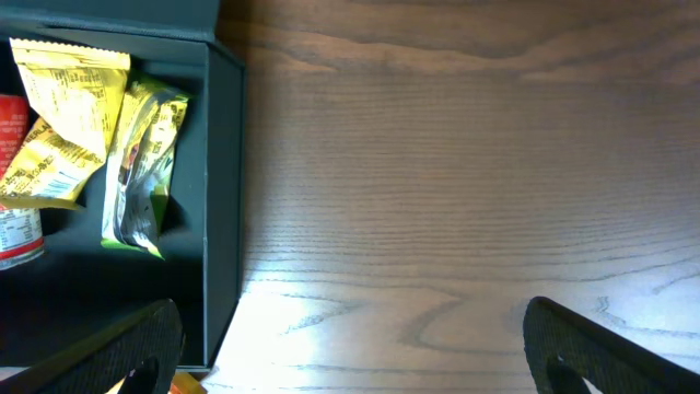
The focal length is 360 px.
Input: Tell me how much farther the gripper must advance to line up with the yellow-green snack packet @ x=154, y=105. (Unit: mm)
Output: 146 mm in the pointing direction.
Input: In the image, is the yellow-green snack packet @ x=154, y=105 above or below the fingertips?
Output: The yellow-green snack packet @ x=154, y=105 appears above the fingertips in the image.
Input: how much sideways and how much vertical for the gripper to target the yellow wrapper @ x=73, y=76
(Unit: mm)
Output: Approximately 153 mm to the left and 50 mm up.
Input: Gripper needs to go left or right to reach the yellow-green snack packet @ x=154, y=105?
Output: For the yellow-green snack packet @ x=154, y=105, it's left.
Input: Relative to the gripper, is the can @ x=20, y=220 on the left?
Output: yes
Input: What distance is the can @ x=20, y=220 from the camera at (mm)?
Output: The camera is 211 mm from the can @ x=20, y=220.
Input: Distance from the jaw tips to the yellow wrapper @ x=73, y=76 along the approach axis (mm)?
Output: Estimated 133 mm.
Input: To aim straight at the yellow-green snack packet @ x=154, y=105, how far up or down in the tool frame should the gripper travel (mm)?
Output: Around 32 mm up, I think.
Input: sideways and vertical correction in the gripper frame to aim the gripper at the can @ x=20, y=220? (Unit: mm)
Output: Aligning the claw with the can @ x=20, y=220 in the tool frame takes 197 mm to the left and 30 mm down.
